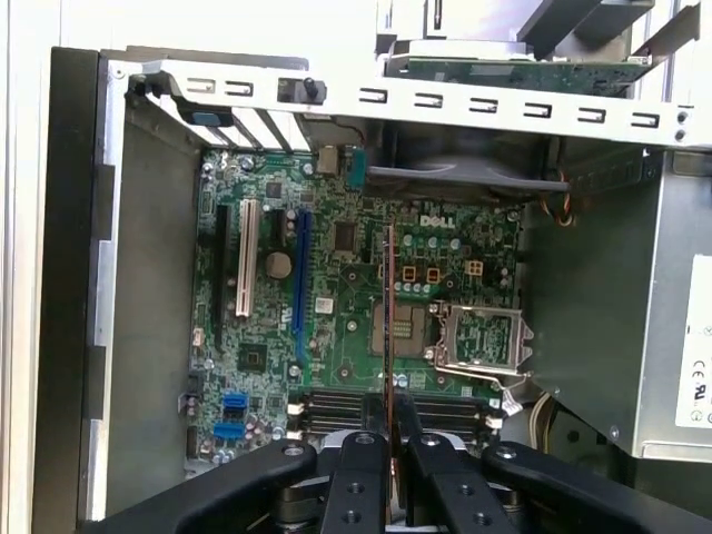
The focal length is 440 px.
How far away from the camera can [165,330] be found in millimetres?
299

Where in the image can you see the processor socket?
[472,337]

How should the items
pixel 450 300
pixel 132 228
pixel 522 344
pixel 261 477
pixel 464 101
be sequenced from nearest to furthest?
1. pixel 261 477
2. pixel 464 101
3. pixel 132 228
4. pixel 522 344
5. pixel 450 300

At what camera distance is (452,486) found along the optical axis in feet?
0.304

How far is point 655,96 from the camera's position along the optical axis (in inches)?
13.41

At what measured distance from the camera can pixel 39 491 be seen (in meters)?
0.184

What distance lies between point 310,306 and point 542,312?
0.168m

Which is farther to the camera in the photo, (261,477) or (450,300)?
(450,300)

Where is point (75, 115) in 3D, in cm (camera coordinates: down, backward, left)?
(-6.3, -17.5, 11.4)

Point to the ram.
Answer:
[387,294]

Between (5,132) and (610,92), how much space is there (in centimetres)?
45.0

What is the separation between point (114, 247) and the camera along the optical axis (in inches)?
7.29

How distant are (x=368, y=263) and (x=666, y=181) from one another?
0.641 feet

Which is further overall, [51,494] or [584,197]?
[584,197]

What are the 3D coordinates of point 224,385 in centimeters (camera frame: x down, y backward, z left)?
(8.8, -34.1, 10.3)

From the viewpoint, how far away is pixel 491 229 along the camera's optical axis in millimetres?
336

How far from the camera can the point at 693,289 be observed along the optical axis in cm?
19.6

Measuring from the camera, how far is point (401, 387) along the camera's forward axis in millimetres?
341

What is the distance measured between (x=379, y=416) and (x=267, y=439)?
0.763 feet
